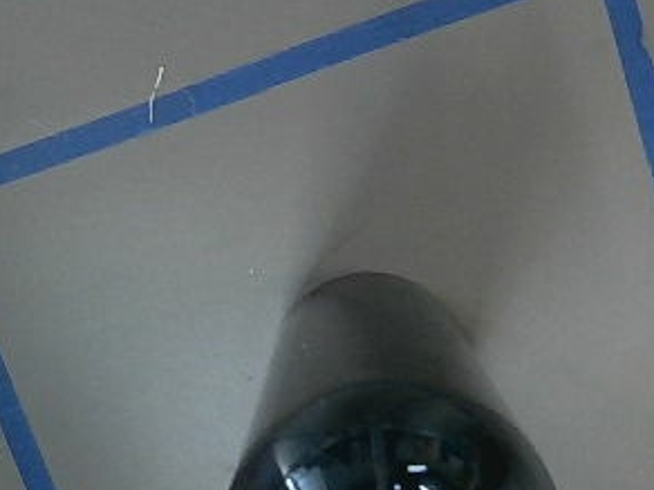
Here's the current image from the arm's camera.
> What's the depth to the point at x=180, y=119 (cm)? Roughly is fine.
35
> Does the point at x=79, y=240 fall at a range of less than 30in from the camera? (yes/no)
Yes
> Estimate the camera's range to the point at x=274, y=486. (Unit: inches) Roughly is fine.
8
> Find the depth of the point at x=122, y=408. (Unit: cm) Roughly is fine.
37
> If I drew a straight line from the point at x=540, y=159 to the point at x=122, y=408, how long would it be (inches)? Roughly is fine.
7
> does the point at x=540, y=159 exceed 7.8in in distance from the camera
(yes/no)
Yes
